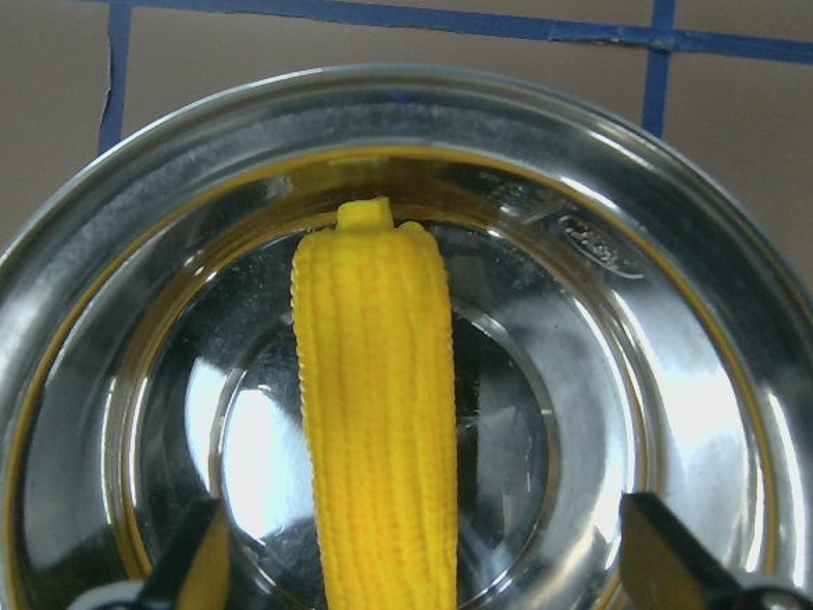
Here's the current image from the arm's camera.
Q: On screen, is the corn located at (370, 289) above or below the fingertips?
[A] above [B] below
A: A
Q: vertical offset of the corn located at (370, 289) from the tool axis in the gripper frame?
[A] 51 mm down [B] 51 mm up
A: B
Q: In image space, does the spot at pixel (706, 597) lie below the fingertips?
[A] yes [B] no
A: A
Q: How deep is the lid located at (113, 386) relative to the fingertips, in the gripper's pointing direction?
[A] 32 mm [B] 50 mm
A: B
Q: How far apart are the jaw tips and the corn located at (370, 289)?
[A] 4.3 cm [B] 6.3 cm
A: B
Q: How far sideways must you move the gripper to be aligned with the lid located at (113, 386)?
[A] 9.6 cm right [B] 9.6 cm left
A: B
